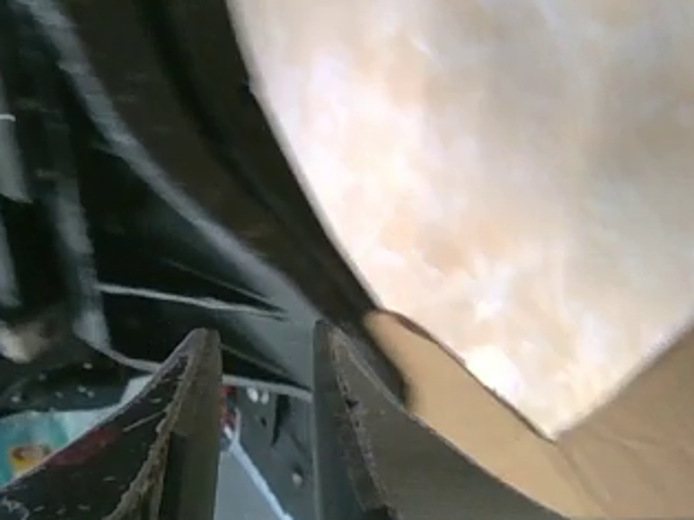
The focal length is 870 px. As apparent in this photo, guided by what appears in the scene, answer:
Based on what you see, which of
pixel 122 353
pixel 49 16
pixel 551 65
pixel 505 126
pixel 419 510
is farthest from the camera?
pixel 505 126

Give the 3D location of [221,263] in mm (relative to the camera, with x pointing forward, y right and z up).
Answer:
(199, -29, -1)

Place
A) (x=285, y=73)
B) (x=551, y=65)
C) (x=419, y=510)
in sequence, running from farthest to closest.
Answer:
(x=285, y=73) → (x=551, y=65) → (x=419, y=510)

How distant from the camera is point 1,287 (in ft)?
0.685

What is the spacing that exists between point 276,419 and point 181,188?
329mm

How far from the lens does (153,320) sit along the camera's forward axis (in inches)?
8.64

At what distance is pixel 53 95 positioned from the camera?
0.583 feet

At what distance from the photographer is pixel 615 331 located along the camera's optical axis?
0.283 meters

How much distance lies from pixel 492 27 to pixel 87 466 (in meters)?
0.250

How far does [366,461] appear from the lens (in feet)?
0.294

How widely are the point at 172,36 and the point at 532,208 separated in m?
0.158

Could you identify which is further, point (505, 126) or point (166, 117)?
point (505, 126)

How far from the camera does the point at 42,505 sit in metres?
0.074

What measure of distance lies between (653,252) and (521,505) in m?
0.201

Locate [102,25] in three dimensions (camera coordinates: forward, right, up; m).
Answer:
(0.171, -0.050, 0.048)

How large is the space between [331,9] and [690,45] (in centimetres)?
18.4

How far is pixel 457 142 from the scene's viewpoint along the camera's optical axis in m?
0.329

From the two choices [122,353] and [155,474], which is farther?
[122,353]

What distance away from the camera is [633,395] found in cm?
17.3

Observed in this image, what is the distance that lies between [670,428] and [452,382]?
4.8 centimetres

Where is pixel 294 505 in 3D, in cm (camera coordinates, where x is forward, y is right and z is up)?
(49.6, -3.1, -13.9)

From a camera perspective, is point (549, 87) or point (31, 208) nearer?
point (31, 208)

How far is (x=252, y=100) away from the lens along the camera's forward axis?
8.00 inches
